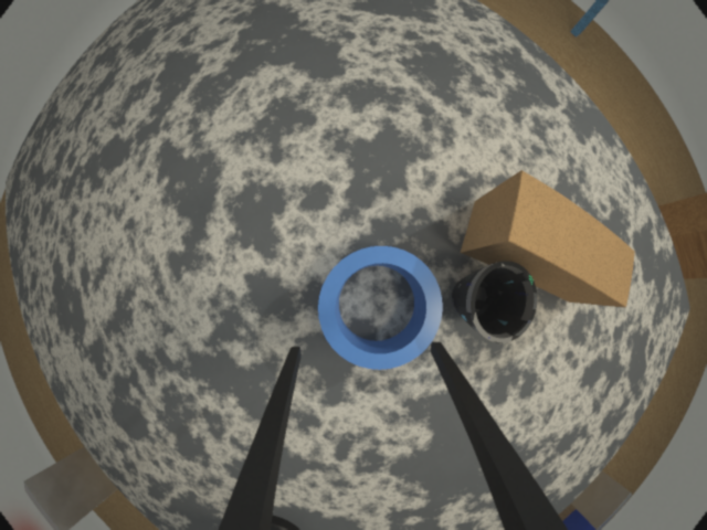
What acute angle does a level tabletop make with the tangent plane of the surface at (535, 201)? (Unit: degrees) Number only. 0
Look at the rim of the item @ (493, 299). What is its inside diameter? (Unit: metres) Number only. 0.059
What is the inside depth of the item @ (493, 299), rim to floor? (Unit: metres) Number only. 0.071
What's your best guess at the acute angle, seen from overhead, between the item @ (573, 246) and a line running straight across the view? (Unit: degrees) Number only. 20
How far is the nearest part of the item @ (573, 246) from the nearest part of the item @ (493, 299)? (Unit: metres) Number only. 0.006
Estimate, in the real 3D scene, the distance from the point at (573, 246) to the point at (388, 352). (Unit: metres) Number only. 0.183
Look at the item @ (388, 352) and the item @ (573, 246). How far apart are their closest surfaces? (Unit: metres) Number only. 0.050
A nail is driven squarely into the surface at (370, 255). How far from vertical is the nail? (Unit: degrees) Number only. 0
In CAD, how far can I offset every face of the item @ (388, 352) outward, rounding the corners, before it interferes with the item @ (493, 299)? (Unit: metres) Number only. 0.017
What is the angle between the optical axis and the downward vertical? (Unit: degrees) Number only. 3
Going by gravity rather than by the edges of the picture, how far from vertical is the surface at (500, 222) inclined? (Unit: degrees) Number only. 0
